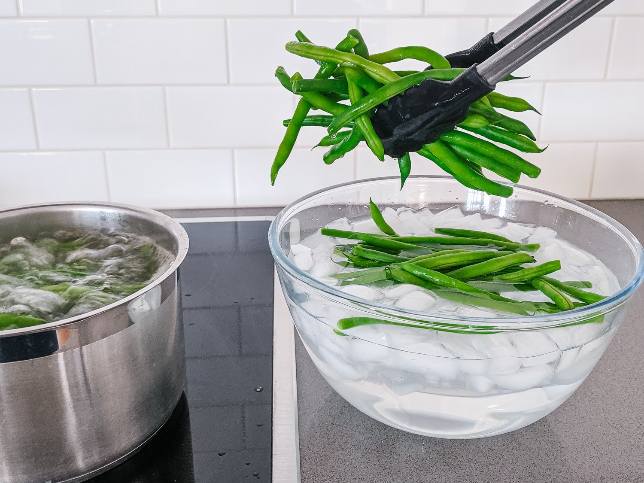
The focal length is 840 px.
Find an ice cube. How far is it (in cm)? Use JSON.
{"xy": [523, 378], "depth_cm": 52.4}
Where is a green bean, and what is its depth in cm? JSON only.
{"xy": [465, 241], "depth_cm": 64.4}
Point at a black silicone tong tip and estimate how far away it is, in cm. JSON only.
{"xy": [427, 112], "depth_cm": 52.6}
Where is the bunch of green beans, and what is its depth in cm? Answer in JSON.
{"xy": [457, 266], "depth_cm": 60.1}
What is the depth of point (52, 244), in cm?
67.8
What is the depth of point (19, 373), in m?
0.510
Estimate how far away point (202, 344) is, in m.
0.712
